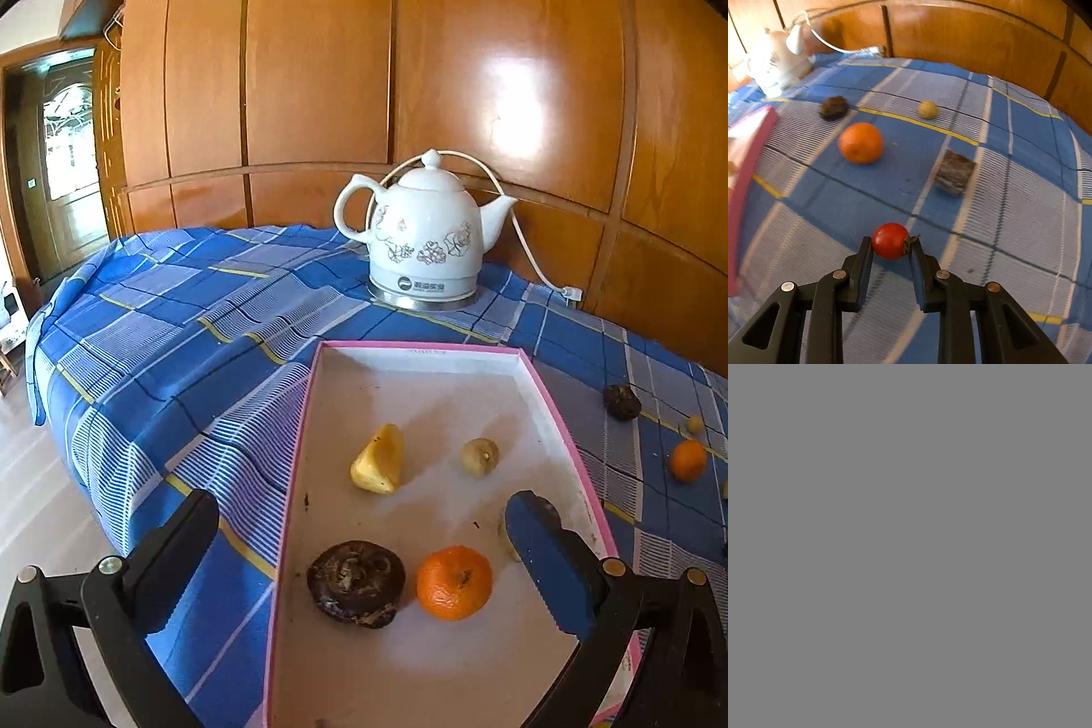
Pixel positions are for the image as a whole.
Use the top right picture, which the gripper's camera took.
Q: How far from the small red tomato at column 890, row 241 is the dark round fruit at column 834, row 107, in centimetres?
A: About 18.4 centimetres.
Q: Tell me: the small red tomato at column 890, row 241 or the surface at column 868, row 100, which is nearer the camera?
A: The small red tomato at column 890, row 241.
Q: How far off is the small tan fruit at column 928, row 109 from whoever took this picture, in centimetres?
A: About 19.4 centimetres.
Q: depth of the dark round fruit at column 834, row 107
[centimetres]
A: About 19.3 centimetres.
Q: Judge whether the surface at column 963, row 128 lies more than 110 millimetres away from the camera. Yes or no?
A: Yes.
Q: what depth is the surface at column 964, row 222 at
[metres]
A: About 0.139 metres.
